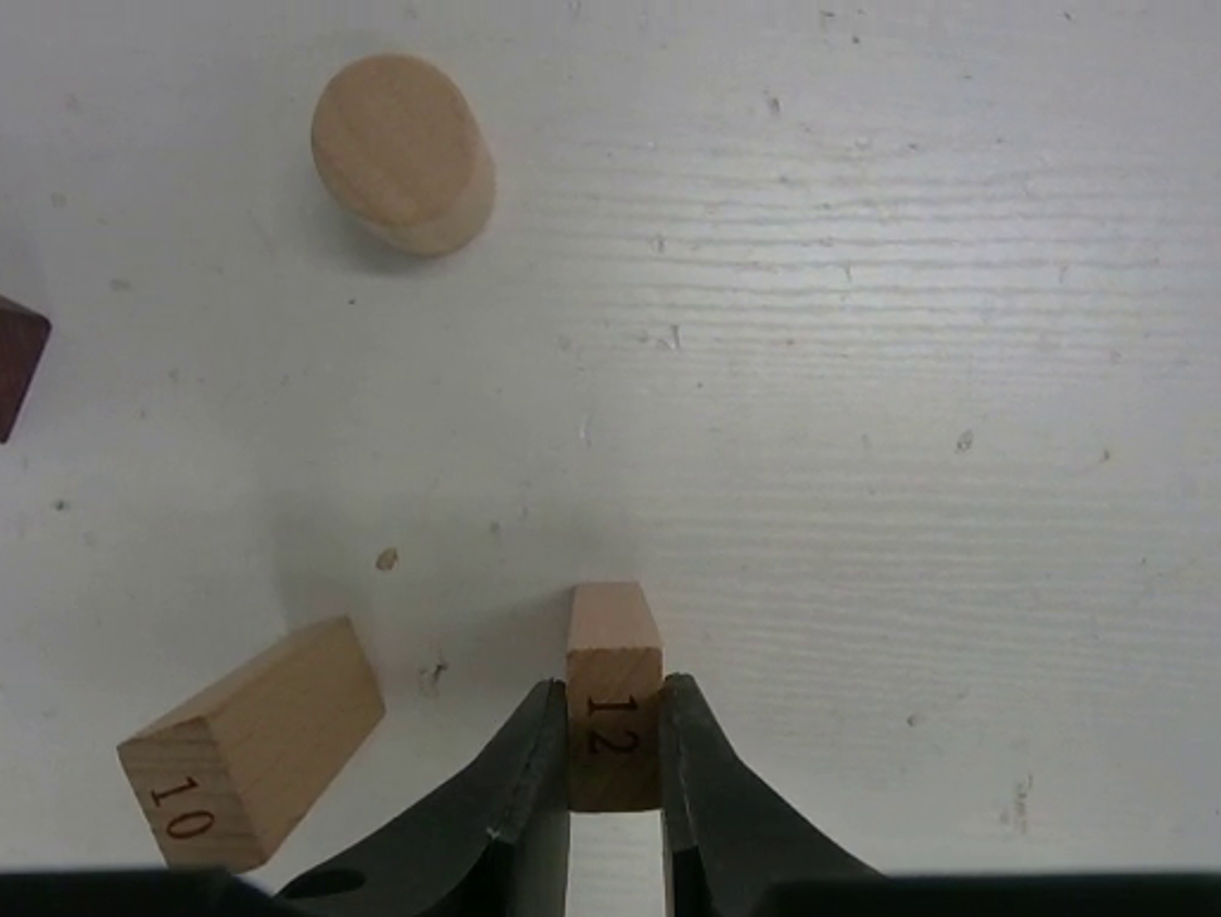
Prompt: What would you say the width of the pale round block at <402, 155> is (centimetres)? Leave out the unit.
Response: 2.8

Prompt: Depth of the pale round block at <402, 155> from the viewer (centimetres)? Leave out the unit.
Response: 16.5

